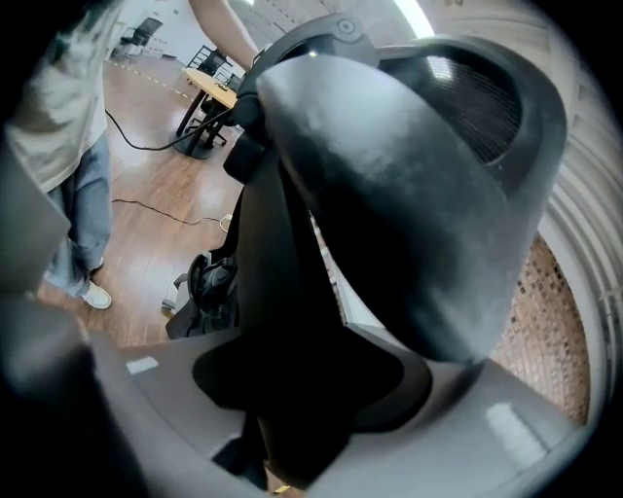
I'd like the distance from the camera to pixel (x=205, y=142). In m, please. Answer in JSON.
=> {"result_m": 1.38}
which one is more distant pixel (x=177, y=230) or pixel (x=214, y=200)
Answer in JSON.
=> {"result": "pixel (x=214, y=200)"}
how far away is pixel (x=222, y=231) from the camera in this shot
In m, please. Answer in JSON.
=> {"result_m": 1.17}
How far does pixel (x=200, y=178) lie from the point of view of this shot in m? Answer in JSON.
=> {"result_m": 1.19}
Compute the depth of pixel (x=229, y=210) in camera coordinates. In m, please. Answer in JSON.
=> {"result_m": 1.35}
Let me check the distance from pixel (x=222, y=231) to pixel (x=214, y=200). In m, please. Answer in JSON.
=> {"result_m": 0.36}
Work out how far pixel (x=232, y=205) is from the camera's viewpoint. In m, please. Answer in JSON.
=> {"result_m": 1.42}
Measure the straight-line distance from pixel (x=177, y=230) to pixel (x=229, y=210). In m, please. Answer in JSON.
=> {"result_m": 0.59}
